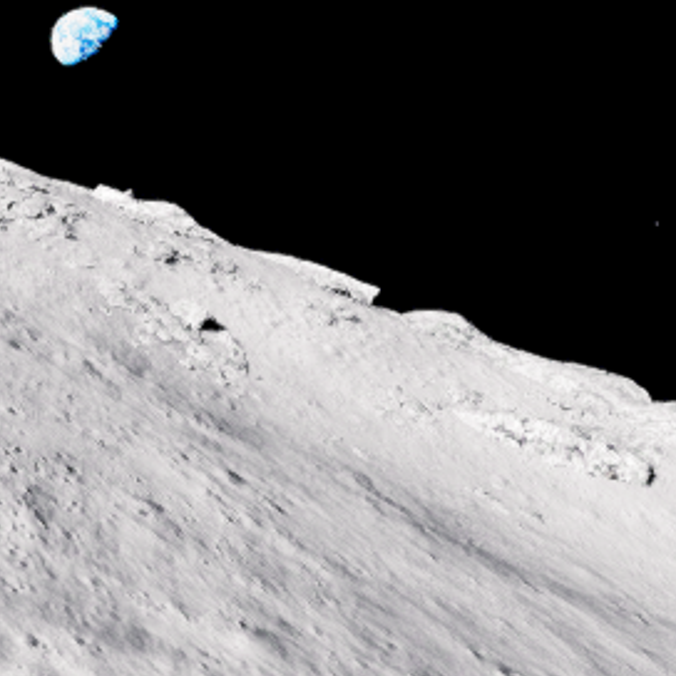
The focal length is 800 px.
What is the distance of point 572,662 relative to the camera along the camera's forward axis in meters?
24.1

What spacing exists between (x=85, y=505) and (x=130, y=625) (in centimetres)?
507

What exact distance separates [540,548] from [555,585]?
481 centimetres

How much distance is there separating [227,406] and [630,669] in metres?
20.3

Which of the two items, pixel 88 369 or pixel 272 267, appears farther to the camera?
pixel 272 267

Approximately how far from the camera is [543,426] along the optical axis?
50754 mm

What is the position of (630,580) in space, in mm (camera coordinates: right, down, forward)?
(13480, 10793, 38661)

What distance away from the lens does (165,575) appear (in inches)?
748

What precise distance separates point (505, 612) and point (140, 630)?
1352 centimetres

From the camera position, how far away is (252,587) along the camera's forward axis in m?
20.0

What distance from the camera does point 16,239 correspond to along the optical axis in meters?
46.9

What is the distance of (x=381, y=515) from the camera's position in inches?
1264

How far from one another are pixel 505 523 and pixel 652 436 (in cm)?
2509

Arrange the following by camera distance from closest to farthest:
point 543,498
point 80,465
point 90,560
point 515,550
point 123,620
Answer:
point 123,620, point 90,560, point 80,465, point 515,550, point 543,498

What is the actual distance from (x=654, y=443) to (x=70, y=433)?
4328 centimetres

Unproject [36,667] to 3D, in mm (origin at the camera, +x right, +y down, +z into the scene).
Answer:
(-4961, 5280, 14245)

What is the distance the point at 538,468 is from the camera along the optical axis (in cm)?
4866

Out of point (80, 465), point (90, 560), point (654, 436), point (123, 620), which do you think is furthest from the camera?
point (654, 436)

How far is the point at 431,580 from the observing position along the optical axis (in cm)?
2606

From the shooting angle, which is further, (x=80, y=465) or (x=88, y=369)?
(x=88, y=369)

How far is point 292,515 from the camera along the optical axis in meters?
26.5

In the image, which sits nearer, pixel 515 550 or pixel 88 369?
pixel 88 369

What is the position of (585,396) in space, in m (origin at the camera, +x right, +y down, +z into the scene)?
(19.62, 4.21, 64.13)
